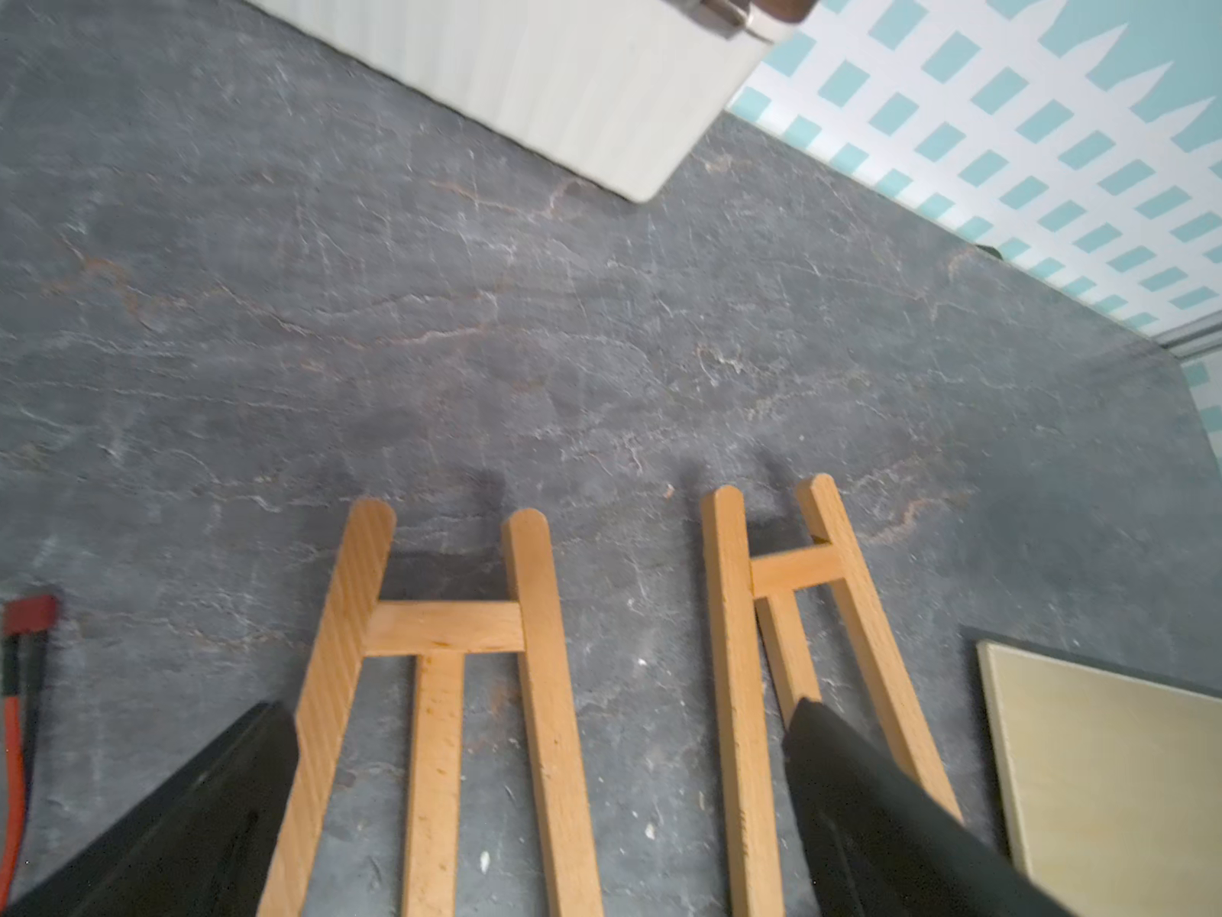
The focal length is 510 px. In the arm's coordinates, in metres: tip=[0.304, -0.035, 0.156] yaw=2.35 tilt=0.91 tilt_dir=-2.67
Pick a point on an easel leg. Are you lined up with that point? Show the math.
Easel leg: pixel (571, 873)
Where the gripper would land if it went straight down: (423, 696)
Offset right in the picture ~ 0.058 m
Offset up in the picture ~ -0.058 m
Picture right, in the arm's axes = (cos(yaw), sin(yaw)) = (cos(2.35), sin(2.35)) = (-0.703, 0.711)
Picture up, in the arm's axes = (-sin(yaw), cos(yaw)) = (-0.711, -0.703)
Move = offset right * picture right + offset up * picture up = 0.058 * (-0.703, 0.711) + (-0.058) * (-0.711, -0.703) = (0.000, 0.082) m
Goal = tip + move = (0.304, -0.035) + (0.000, 0.082) = (0.304, 0.047) m
Length of the move = sqrt(0.000**2 + 0.082**2) = 0.082 m
Lined up (within 0.02 m)? 0.082 >= 0.02, so no
